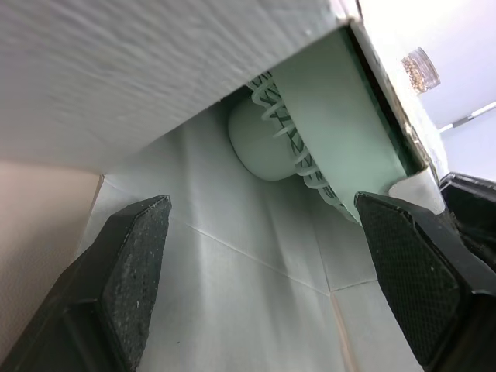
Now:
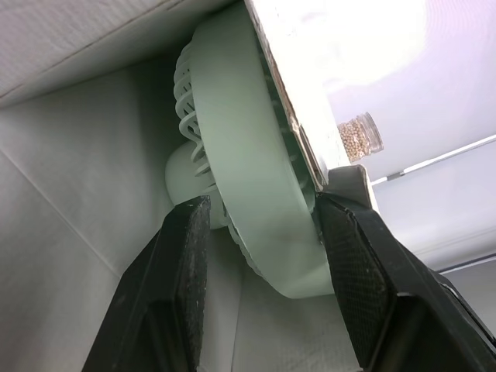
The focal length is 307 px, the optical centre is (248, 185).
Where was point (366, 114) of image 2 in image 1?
[419, 49]
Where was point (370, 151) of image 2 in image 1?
[426, 87]
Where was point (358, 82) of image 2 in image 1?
[410, 22]
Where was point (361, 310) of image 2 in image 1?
on the gripper
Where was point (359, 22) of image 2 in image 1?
out of view
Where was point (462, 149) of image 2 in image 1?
out of view
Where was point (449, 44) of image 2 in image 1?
out of view
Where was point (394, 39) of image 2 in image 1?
out of view
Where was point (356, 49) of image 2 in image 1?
out of view
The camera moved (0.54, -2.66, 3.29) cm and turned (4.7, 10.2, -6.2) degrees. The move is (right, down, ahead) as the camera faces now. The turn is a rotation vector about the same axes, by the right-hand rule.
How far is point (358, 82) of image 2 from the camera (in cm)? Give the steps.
Same point in image 1: (410, 22)
Lens distortion: small
With the camera's turn undone = (410, 22) rotated by (-4.7, -10.2, 6.2) degrees = (354, 77)
Disparity in y = 77 − 82 = -5 px, too small to triangulate
Depth by eye ≈ 81.3 cm
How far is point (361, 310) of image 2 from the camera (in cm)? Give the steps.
Same point in image 1: it moves with the camera, so can't triangulate
Depth by eye ≈ 6.9 cm
